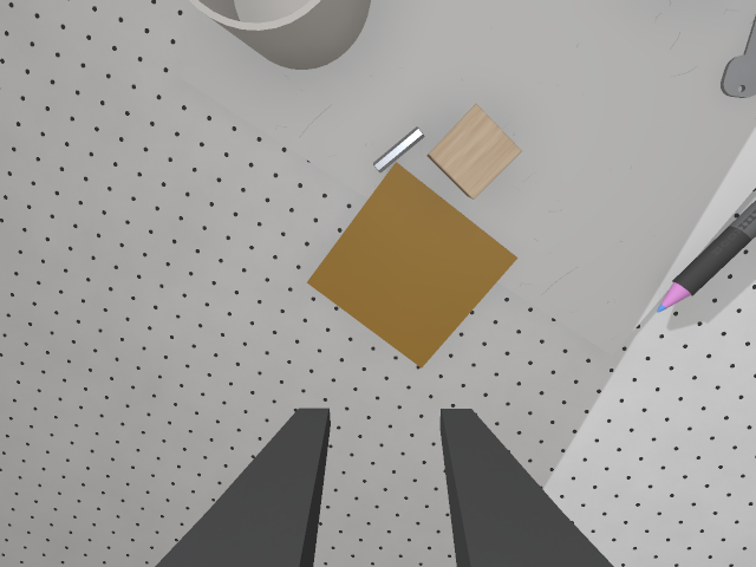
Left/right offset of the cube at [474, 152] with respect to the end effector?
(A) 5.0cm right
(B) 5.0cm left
(A) 5.0cm right
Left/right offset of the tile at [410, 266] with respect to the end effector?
1.8cm right.
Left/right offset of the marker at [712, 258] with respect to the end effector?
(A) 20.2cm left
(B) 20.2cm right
(B) 20.2cm right
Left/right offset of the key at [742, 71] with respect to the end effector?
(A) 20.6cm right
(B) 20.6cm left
(A) 20.6cm right
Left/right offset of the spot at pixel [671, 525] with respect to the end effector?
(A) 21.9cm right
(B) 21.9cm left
(A) 21.9cm right
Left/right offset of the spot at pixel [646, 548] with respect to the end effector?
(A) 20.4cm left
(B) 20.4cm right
(B) 20.4cm right
